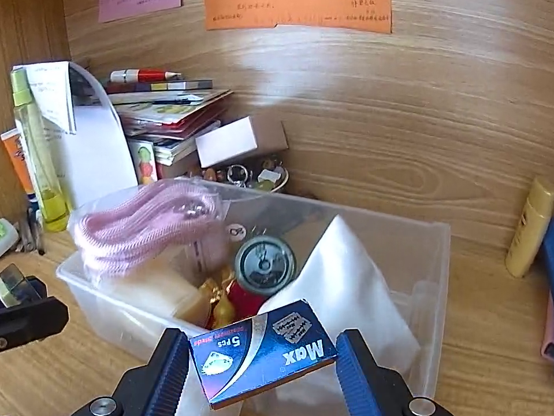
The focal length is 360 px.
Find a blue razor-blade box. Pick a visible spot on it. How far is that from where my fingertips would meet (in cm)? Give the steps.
Where the fingertips would meet: at (262, 348), depth ≈ 12.9 cm
Blue razor-blade box: at (260, 352), depth ≈ 11.5 cm
Forward = object depth - fingertip depth = 11.5 - 12.9 = -1.4 cm
Right of the fingertips ≈ -0.1 cm
Down from the fingertips ≈ -0.2 cm
Straight-line distance = sqrt(forward^2 + right^2 + down^2) = sqrt((-1.4)^2 + (-0.1)^2 + (-0.2)^2) = 1.4 cm
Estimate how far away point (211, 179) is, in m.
0.355
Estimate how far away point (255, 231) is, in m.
0.337
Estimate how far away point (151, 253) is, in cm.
23.3
